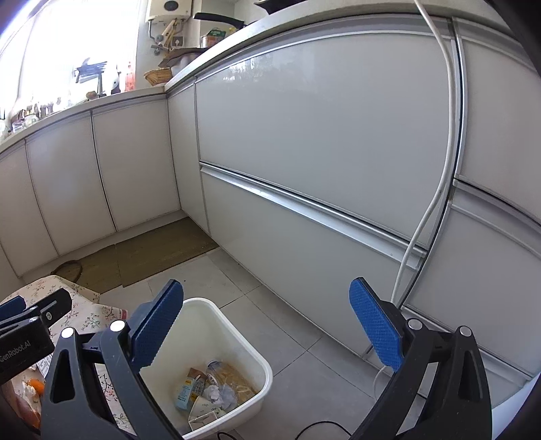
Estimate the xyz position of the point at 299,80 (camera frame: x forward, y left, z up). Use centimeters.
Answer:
(29.3, -5.5, 24.7)

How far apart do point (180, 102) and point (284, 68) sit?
601 millimetres

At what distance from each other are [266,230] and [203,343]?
312 millimetres

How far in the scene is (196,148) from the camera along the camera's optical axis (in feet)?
2.297

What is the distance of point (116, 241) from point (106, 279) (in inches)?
11.41

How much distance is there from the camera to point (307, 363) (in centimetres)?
46.9

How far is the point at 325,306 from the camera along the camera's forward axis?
0.438 metres

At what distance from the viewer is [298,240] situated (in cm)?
43.8

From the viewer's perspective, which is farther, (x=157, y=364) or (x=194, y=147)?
(x=194, y=147)

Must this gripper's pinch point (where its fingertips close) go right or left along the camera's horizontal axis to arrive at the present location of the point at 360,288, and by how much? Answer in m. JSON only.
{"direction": "right", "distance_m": 0.047}

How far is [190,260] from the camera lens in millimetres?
863

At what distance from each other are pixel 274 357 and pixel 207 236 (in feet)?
2.311

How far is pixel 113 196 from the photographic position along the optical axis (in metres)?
0.835

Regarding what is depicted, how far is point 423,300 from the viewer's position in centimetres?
24.2

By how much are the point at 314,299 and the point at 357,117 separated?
1.283 ft

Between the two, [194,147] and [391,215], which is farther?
[194,147]

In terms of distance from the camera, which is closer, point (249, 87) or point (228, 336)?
point (228, 336)

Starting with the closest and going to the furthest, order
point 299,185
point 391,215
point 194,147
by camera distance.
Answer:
point 391,215 → point 299,185 → point 194,147

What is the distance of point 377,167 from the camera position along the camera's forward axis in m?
0.254

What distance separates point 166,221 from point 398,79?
121.0 centimetres

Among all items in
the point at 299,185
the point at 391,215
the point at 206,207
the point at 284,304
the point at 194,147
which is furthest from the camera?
the point at 206,207

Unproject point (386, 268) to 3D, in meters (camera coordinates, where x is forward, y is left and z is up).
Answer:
(0.287, -0.190, -0.071)

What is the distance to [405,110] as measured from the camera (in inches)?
7.44

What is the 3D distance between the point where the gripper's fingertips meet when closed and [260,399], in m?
0.213

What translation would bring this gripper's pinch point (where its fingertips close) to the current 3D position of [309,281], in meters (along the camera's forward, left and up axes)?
(0.323, -0.096, -0.093)

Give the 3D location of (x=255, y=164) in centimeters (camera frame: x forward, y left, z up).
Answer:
(46.8, 2.7, 13.8)

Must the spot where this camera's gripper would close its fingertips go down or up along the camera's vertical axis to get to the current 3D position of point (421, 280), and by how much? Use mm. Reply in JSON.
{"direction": "down", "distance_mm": 48}
